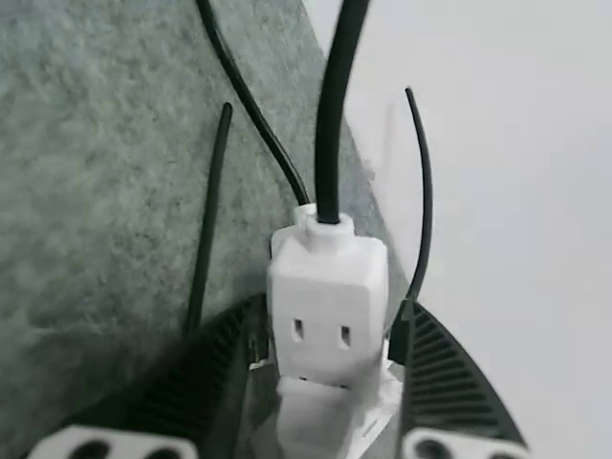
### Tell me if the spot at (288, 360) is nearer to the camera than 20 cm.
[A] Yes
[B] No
[A] Yes

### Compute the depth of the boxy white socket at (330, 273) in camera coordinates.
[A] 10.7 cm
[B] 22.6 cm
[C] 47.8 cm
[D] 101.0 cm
[A] 10.7 cm

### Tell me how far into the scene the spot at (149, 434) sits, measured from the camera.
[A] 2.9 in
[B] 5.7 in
[A] 2.9 in

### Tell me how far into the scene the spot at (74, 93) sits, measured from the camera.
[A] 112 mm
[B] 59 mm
[A] 112 mm

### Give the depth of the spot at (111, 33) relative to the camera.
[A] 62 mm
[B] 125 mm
[B] 125 mm

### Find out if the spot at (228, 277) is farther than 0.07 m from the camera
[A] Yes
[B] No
[A] Yes

